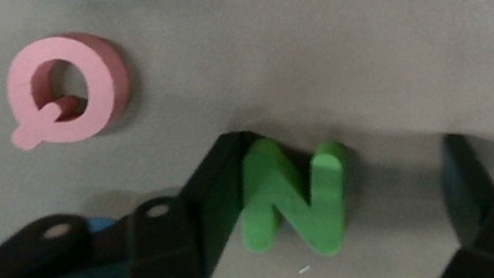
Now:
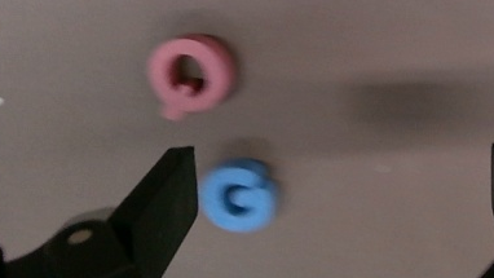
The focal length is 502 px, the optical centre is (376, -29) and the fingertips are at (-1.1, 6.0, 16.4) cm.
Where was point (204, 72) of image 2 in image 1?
[86, 90]
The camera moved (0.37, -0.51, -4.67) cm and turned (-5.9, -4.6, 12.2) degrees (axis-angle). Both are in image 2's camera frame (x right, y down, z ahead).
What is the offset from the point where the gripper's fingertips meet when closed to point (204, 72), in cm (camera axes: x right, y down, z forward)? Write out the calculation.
In image 1: (86, 90)
Lens distortion: small
With the camera's turn undone = (86, 90) rotated by (5.9, 4.6, -12.2) degrees = (167, 84)
Disparity in x = 167 − 204 = -37 px
Pixels from centre = 167 − 376 = -209 px
Depth = (focal length × move right − pixels from centre × move ahead) ÷ disparity = (502 × 0.37 − (-209) × (-4.67)) ÷ (-37) = (185.74 − 976.03) ÷ (-37) = -790.29 ÷ (-37) = 21.4 cm
Right of the camera = (x − centre x) × depth ÷ focal length = (204 − 376) × 21.4 ÷ 502 = -7.3 cm
Down from the camera = (y − centre y) × depth ÷ focal length = (72 − (-29)) × 21.4 ÷ 502 = 4.3 cm
From the fingertips = (right, down, depth) − fingertips = (-7.3, 4.3, 21.4) − (-1.1, 6.0, 16.4) = (-6.2, -1.7, 5.0) cm
If I closed now, would that point be between the fingertips? no
